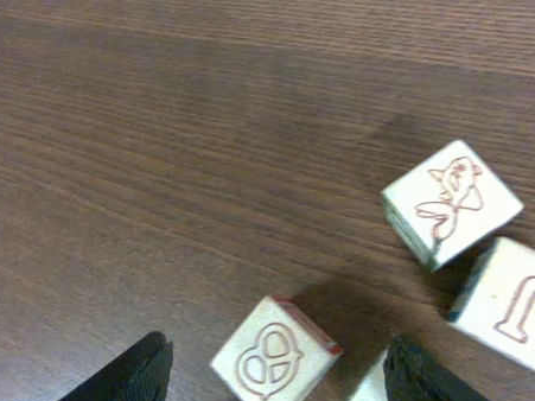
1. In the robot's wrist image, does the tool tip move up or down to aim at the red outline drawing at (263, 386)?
Down.
